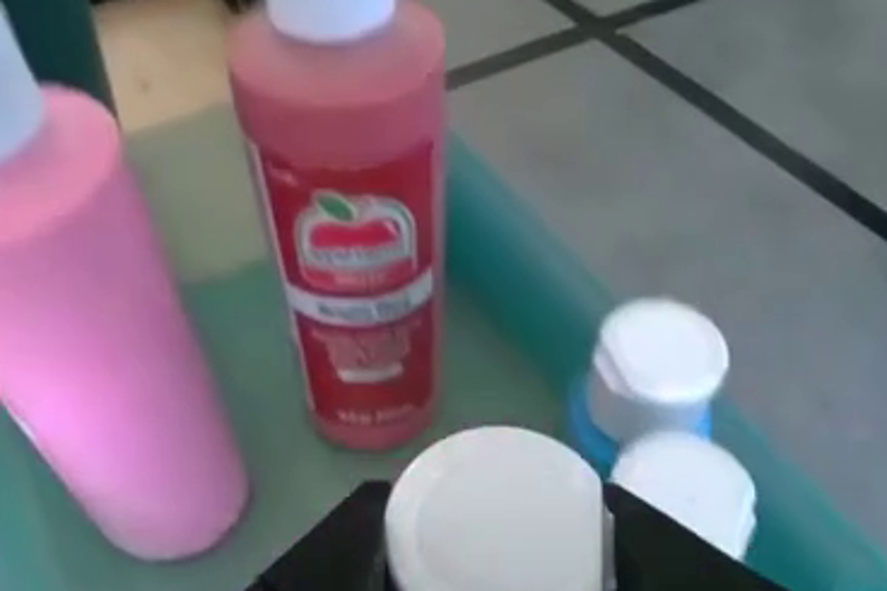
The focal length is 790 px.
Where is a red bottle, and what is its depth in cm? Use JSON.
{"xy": [338, 51], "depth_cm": 16.1}
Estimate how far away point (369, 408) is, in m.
0.244
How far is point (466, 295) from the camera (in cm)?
30.2
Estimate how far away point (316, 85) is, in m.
0.161
